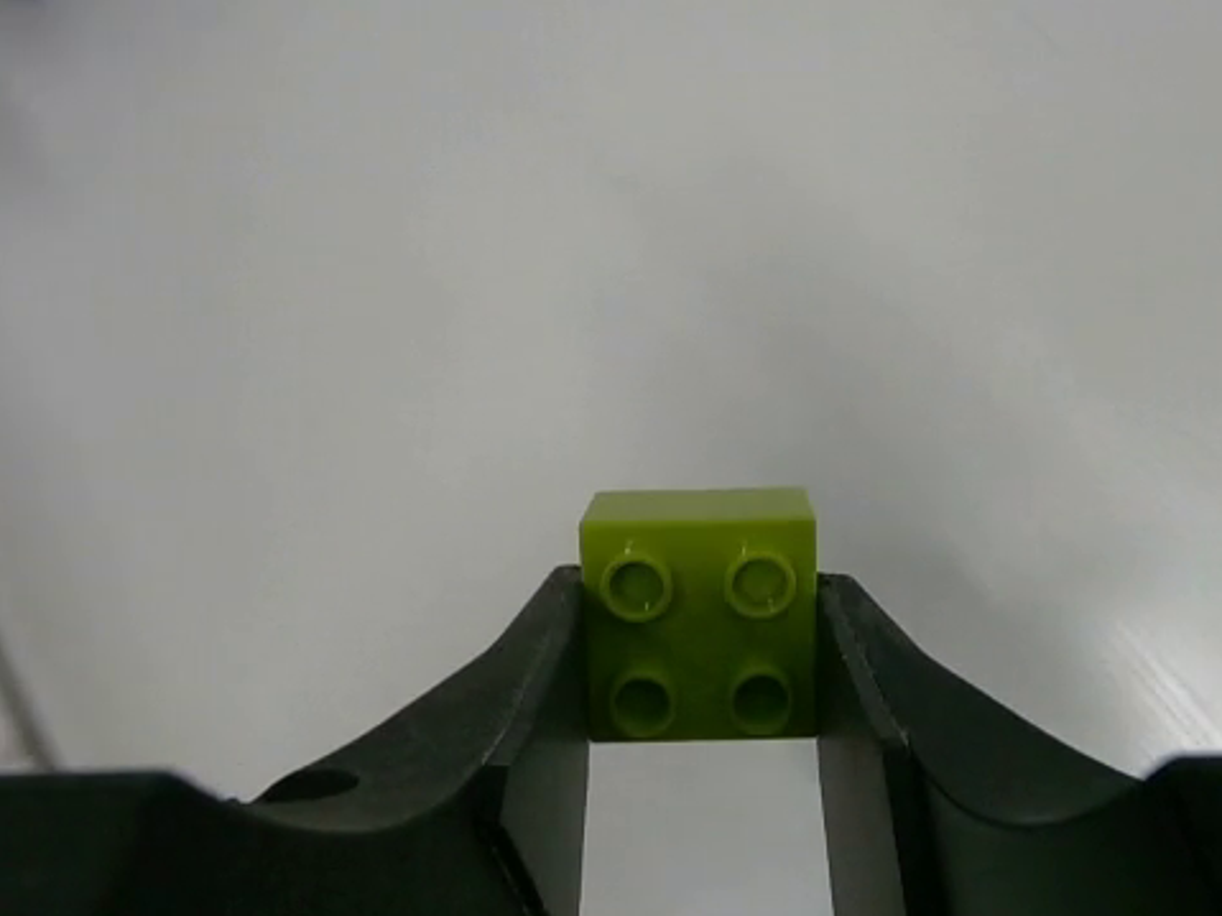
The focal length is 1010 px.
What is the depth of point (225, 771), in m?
0.434
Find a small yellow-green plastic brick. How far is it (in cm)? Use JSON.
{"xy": [697, 577], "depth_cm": 13.1}
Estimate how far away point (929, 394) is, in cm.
36.4
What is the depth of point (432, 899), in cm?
5.8
